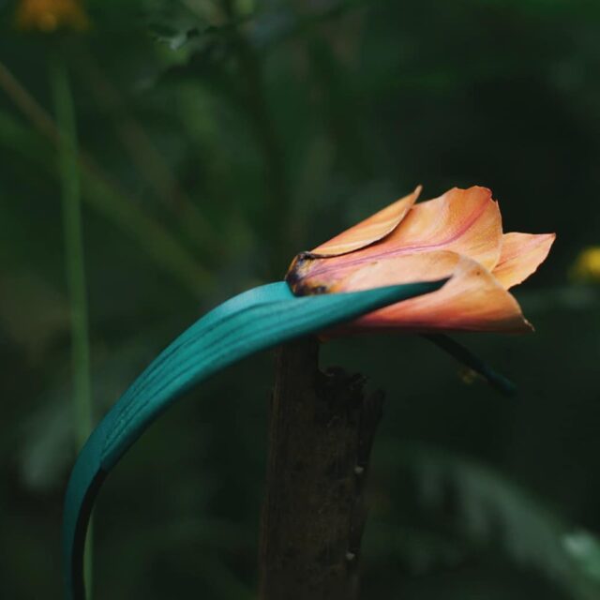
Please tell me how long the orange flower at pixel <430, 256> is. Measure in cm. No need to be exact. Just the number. 5
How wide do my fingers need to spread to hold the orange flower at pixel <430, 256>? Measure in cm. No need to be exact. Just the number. 3
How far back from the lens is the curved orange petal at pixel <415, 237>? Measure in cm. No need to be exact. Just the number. 29
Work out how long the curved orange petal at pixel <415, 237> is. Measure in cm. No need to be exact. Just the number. 4
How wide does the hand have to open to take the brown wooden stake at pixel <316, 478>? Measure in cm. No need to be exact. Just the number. 2
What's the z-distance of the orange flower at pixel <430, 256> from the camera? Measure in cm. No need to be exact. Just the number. 27
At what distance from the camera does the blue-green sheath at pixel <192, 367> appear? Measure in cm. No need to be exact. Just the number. 27
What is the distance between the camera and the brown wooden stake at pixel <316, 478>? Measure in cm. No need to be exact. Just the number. 29
